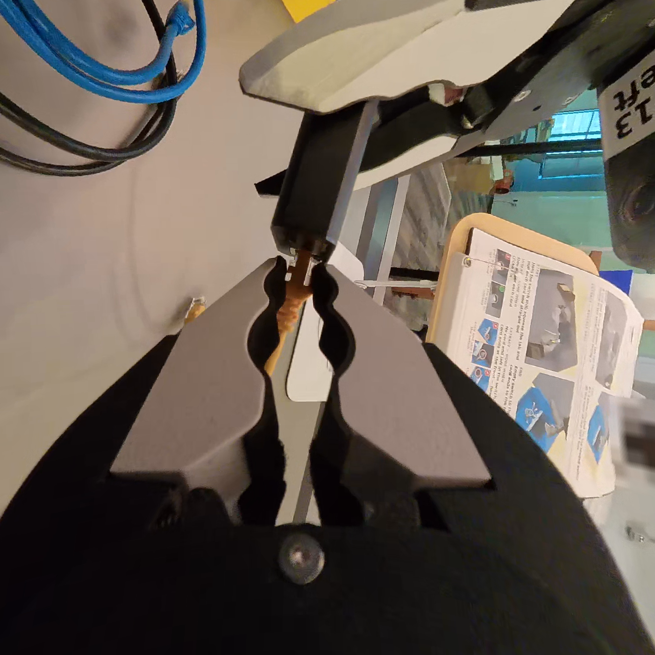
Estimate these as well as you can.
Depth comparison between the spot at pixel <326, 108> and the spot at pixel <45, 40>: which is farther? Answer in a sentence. Between the spot at pixel <326, 108> and the spot at pixel <45, 40>, the greater distance from the camera belongs to the spot at pixel <45, 40>.
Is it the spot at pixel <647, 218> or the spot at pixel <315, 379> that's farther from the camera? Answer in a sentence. Of the spot at pixel <647, 218> and the spot at pixel <315, 379>, the camera is farther from the spot at pixel <315, 379>.
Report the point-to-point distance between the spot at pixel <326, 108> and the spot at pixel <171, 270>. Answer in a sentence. The direct distance between the spot at pixel <326, 108> and the spot at pixel <171, 270> works out to 22.3 centimetres.
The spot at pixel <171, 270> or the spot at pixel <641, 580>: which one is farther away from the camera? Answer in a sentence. Between the spot at pixel <171, 270> and the spot at pixel <641, 580>, the more distant from the lens is the spot at pixel <641, 580>.
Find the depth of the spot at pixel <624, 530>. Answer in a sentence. The depth of the spot at pixel <624, 530> is 386.0 centimetres.
